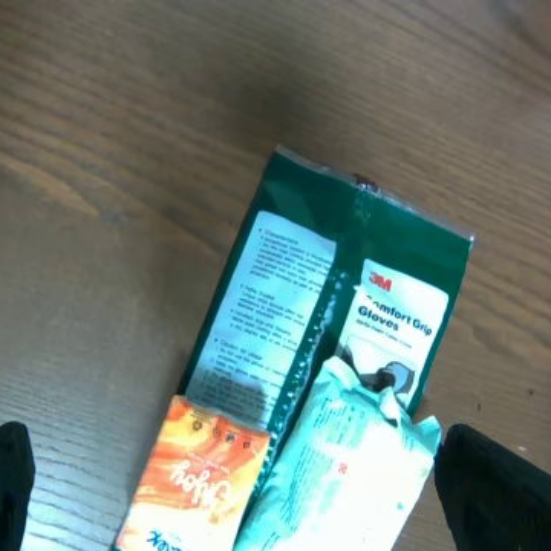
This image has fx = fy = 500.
1. The pale green wipes packet at (352, 469) is the destination. Which way should the orange packet at (189, 504) be pushed: left or right? Format: JSON
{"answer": "right"}
2. Is a 20 cm forward movement of the gripper going to undershoot the pale green wipes packet at (352, 469) with the fingertips? Format: JSON
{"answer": false}
